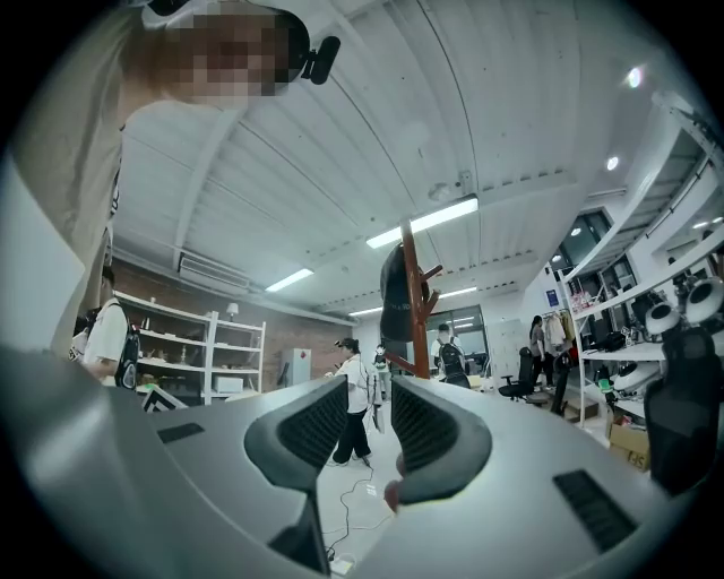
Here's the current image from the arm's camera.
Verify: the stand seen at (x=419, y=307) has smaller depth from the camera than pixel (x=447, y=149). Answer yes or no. yes
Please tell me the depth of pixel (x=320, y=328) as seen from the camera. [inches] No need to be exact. About 205 in.
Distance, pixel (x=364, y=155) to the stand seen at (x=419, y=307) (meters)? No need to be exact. Just about 1.50 m.
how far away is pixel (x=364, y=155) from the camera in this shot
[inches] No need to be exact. About 48 in.
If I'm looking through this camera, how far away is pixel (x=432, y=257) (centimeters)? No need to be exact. That's 280 cm.
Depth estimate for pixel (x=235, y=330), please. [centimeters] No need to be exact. Somewhere near 316 cm.
